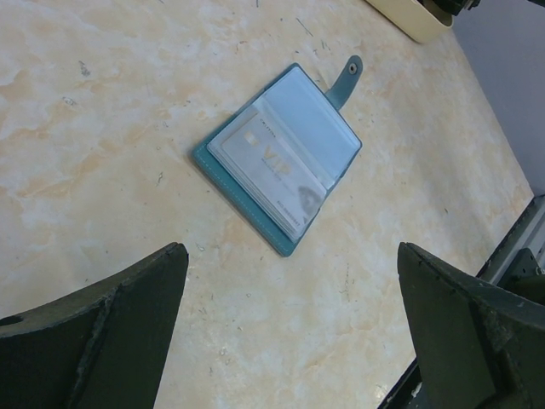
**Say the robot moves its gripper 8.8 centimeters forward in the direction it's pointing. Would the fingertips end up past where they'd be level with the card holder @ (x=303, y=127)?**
No.

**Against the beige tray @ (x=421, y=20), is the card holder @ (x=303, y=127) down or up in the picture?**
down

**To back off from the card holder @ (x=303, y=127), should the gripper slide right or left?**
left

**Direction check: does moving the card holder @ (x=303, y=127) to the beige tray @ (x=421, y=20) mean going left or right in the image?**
right

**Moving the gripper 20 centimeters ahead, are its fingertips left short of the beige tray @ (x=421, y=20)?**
Yes.

